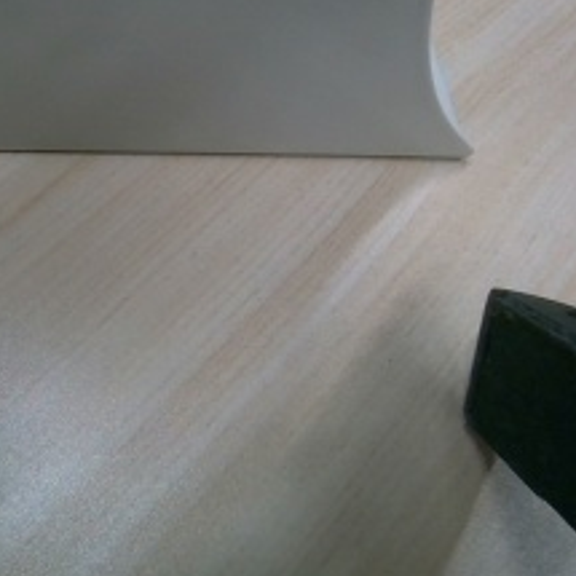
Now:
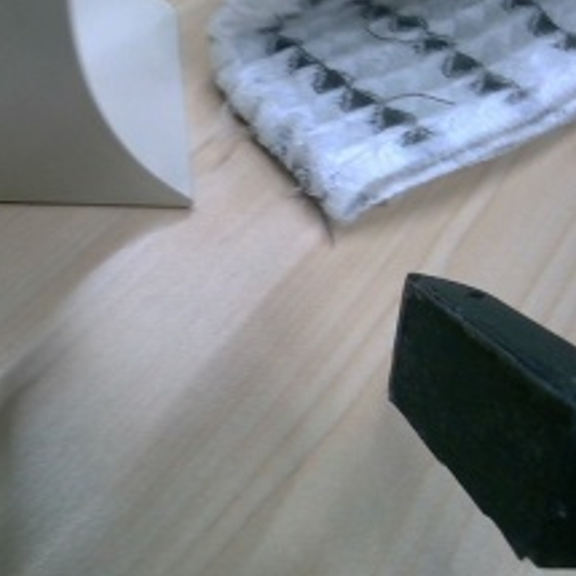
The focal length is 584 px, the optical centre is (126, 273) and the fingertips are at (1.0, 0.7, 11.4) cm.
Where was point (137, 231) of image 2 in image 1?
[408, 187]
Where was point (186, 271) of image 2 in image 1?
[475, 234]
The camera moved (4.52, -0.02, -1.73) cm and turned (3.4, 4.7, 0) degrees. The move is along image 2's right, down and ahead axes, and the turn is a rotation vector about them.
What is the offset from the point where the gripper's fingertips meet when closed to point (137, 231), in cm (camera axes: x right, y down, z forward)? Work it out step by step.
Match in image 1: (408, 187)
Lens distortion: small
With the camera's turn undone = (408, 187) rotated by (-3.4, -4.7, 0) degrees = (349, 225)
Parallax in x = 349 − 137 = 212 px
Pixels from centre = 349 − 126 = 223 px
Depth = (focal length × move right − pixels from centre × move ahead) / parallax = (584 × 4.52 − 223 × (-1.73)) / 212 = (2639.68 − (-385.79)) / 212 = 3025.47 / 212 = 14.3 cm
Right of the camera = (x − centre x) × depth / focal length = (137 − 126) × 14.3 / 584 = 0.3 cm
Down from the camera = (y − centre y) × depth / focal length = (231 − 273) × 14.3 / 584 = -1.0 cm
Offset = (right, down, depth) − fingertips = (0.3, -1.0, 14.3) − (1.0, 0.7, 11.4) = (-0.7, -1.7, 2.9) cm
Is that point where the fingertips would close? no
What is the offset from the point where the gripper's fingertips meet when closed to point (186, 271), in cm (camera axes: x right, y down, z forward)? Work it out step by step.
Match in image 1: (475, 234)
Lens distortion: small
With the camera's turn undone = (475, 234) rotated by (-3.4, -4.7, 0) degrees = (412, 270)
Parallax in x = 412 − 186 = 226 px
Pixels from centre = 412 − 126 = 286 px
Depth = (focal length × move right − pixels from centre × move ahead) / parallax = (584 × 4.52 − 286 × (-1.73)) / 226 = (2639.68 − (-494.78)) / 226 = 3134.46 / 226 = 13.9 cm
Right of the camera = (x − centre x) × depth / focal length = (186 − 126) × 13.9 / 584 = 1.4 cm
Down from the camera = (y − centre y) × depth / focal length = (271 − 273) × 13.9 / 584 = 0.0 cm
Offset = (right, down, depth) − fingertips = (1.4, 0.0, 13.9) − (1.0, 0.7, 11.4) = (0.4, -0.7, 2.5) cm
Is that point where the fingertips would close? no
